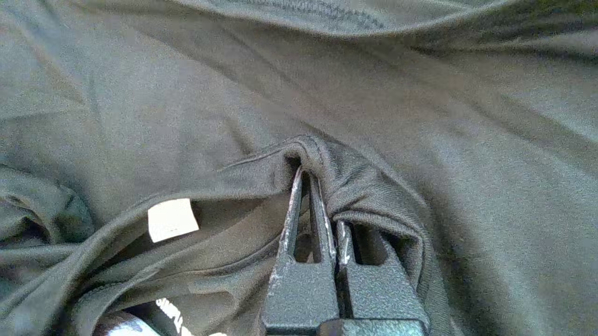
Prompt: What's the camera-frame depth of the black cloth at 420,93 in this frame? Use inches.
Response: 5.0 inches

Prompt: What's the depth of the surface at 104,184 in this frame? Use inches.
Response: 6.5 inches

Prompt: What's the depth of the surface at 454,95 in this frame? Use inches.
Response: 4.8 inches

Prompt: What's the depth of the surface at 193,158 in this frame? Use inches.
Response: 6.0 inches

